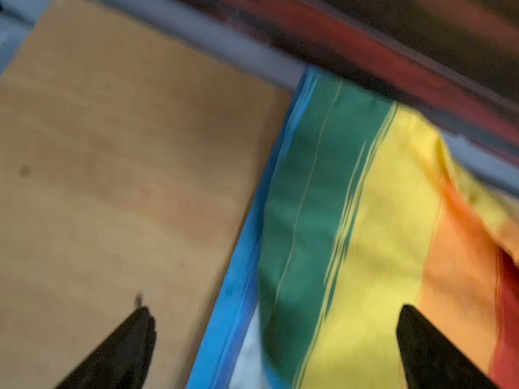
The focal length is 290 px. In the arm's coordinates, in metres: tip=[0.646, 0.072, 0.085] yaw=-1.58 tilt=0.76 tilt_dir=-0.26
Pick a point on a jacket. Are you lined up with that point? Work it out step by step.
Jacket: at (358, 230)
Going straight down, the gripper lands at: (233, 282)
Error right in the image ≈ 0.075 m
Error up in the image ≈ 0.026 m
Image right, in the arm's axes = (cos(yaw), sin(yaw)) = (cos(-1.58), sin(-1.58)) = (-0.009, -1.000)
Image up, in the arm's axes = (-sin(yaw), cos(yaw)) = (1.000, -0.009)
Move = error right × image right + error up × image up = 0.075 × (-0.009, -1.000) + 0.026 × (1.000, -0.009) = (0.025, -0.075) m
Target = tip + move = (0.646, 0.072) + (0.025, -0.075) = (0.671, -0.003) m
Length of the move = √(0.025² + (-0.075)²) = 0.079 m
Lined up (within 0.02 m)? 0.079 ≥ 0.02, so no
